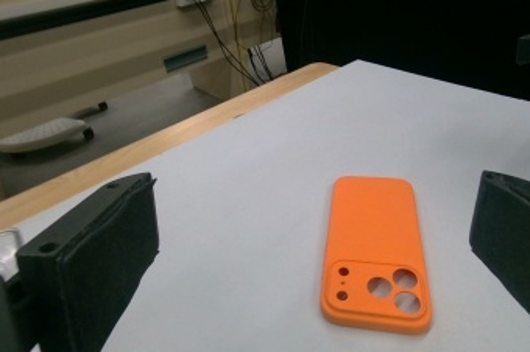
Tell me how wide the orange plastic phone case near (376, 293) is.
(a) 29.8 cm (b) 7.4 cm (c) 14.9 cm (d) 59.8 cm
(b) 7.4 cm
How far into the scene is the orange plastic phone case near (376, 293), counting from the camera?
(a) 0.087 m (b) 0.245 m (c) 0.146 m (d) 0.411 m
(b) 0.245 m
